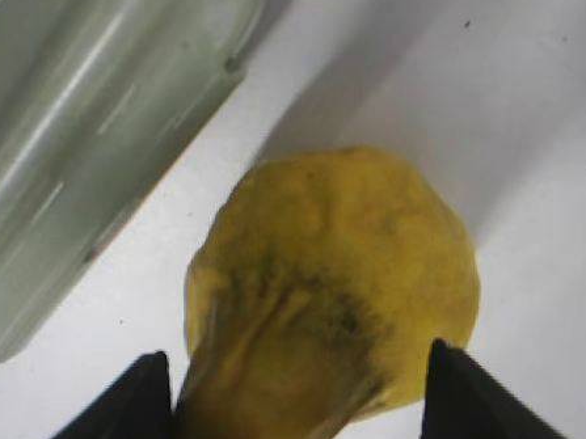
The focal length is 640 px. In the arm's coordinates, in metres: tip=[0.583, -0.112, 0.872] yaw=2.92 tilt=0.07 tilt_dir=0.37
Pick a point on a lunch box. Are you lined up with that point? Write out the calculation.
Lunch box: at (28, 142)
Spot straight below the gripper: (298, 396)
Offset right in the image ≈ -0.050 m
Offset up in the image ≈ 0.043 m
Image right, in the arm's axes = (cos(yaw), sin(yaw)) = (cos(2.92), sin(2.92)) = (-0.976, 0.220)
Image up, in the arm's axes = (-sin(yaw), cos(yaw)) = (-0.220, -0.976)
Move = offset right × image right + offset up × image up = -0.050 × (-0.976, 0.220) + 0.043 × (-0.220, -0.976) = (0.039, -0.053) m
Target = tip + move = (0.583, -0.112) + (0.039, -0.053) = (0.622, -0.165) m
Length of the move = √(0.039² + (-0.053)²) = 0.066 m
Lined up (within 0.02 m)? 0.066 ≥ 0.02, so no
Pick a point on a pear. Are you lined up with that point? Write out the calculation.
Pear: at (323, 313)
Spot straight below the gripper: (298, 396)
Offset right in the image ≈ 0.004 m
Offset up in the image ≈ 0.013 m
Image right, in the arm's axes = (cos(yaw), sin(yaw)) = (cos(2.92), sin(2.92)) = (-0.976, 0.220)
Image up, in the arm's axes = (-sin(yaw), cos(yaw)) = (-0.220, -0.976)
Move = offset right × image right + offset up × image up = 0.004 × (-0.976, 0.220) + 0.013 × (-0.220, -0.976) = (-0.007, -0.012) m
Target = tip + move = (0.583, -0.112) + (-0.007, -0.012) = (0.576, -0.124) m
Length of the move = √((-0.007)² + (-0.012)²) = 0.014 m
Lined up (within 0.02 m)? 0.014 < 0.02, so yes
